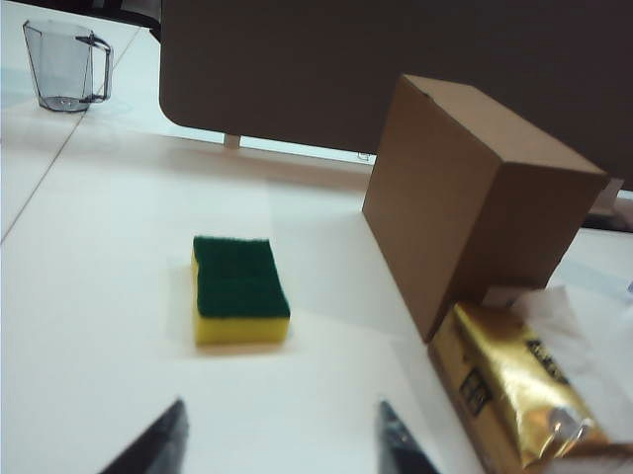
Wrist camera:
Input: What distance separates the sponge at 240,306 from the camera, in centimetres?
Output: Approximately 34.0 centimetres.
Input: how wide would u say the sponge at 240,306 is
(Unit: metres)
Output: Probably around 0.069 metres.
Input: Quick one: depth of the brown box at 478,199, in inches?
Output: The camera is 13.0 inches from the brown box at 478,199.
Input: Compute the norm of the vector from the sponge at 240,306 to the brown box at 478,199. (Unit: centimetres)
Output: About 19.4 centimetres apart.
